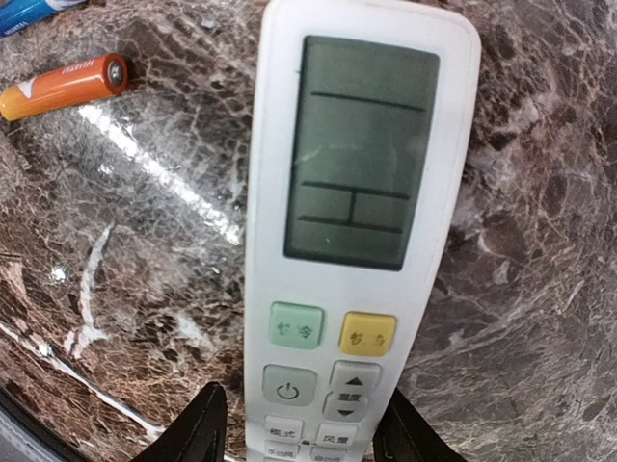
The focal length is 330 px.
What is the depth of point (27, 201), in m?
0.083
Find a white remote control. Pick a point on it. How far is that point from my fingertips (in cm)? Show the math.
Where the fingertips would meet: pixel (300, 399), depth ≈ 9.4 cm
White remote control: pixel (367, 82), depth ≈ 4.6 cm
Forward = object depth - fingertip depth = 4.6 - 9.4 = -4.8 cm
Right of the fingertips ≈ 1.0 cm
Down from the fingertips ≈ -7.4 cm
Distance = sqrt(forward^2 + right^2 + down^2) = sqrt((-4.8)^2 + 1.0^2 + (-7.4)^2) = 8.9 cm
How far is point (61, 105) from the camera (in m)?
0.064
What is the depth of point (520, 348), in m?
0.083
